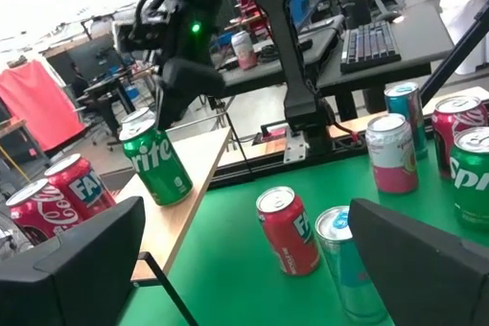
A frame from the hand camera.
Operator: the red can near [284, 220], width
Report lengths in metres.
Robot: 0.060 m
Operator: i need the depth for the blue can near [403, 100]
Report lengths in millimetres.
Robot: 521 mm
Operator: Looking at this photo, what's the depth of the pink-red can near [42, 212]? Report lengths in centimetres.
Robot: 37.4 cm
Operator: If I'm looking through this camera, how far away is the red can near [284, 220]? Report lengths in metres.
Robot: 0.406 m
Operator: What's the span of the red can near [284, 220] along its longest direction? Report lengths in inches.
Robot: 5.2 in
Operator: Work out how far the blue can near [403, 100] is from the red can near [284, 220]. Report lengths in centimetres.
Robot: 30.9 cm
